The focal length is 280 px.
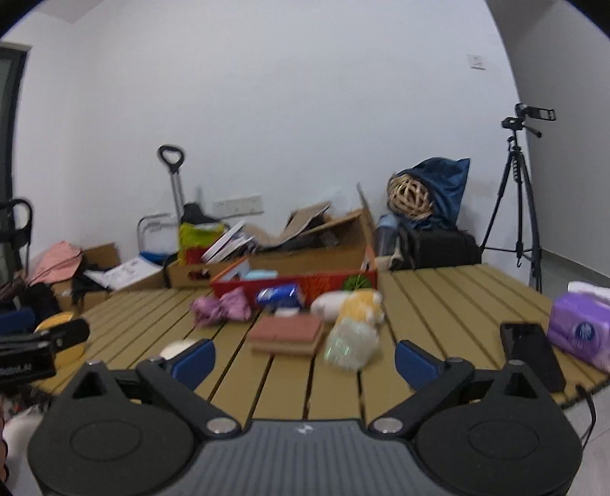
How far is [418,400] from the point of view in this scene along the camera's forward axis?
0.217 ft

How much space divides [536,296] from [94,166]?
7.023 ft

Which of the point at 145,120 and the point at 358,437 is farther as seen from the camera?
the point at 145,120

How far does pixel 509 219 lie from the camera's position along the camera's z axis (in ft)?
3.75

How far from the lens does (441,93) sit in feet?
3.37

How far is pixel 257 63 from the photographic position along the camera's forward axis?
1.09 metres

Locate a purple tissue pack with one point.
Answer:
(581,330)

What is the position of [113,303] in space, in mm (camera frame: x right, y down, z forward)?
(-602, 84, 735)

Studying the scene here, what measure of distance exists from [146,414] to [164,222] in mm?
1542

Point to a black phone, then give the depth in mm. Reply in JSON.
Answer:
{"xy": [532, 355], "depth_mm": 264}

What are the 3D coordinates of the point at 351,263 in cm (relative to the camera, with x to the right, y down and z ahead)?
(11.7, -3.4, 73.1)

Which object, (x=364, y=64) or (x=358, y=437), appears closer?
(x=358, y=437)

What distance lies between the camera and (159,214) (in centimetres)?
136.2

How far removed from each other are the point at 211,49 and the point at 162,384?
1.65m

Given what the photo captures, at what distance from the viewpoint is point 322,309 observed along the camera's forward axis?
0.46m

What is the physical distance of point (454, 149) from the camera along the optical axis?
3.611ft

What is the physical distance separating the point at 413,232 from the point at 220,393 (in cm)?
64.9

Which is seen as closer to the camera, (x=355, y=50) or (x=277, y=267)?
(x=277, y=267)

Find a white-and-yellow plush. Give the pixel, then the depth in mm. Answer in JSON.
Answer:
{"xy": [352, 301], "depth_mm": 424}

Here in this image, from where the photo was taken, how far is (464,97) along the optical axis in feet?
3.32
